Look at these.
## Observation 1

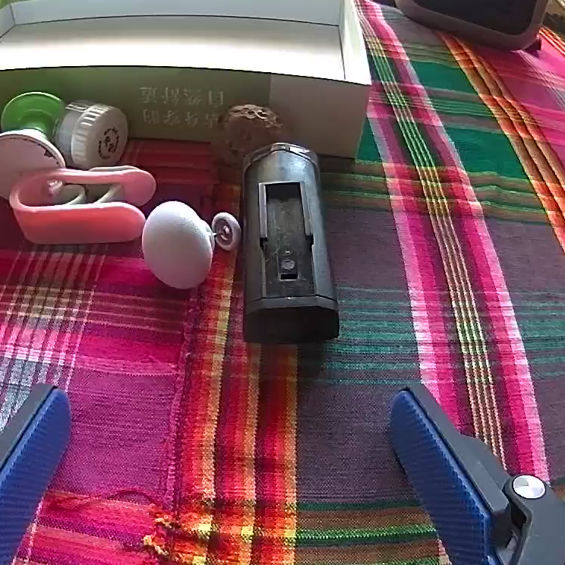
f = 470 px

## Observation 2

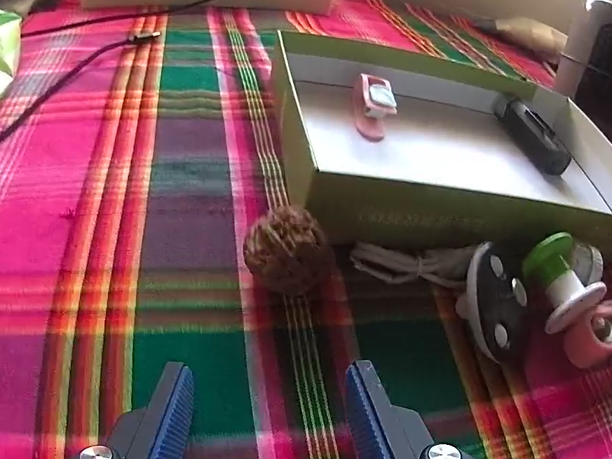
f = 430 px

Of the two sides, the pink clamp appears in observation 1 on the left.
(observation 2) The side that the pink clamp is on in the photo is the right.
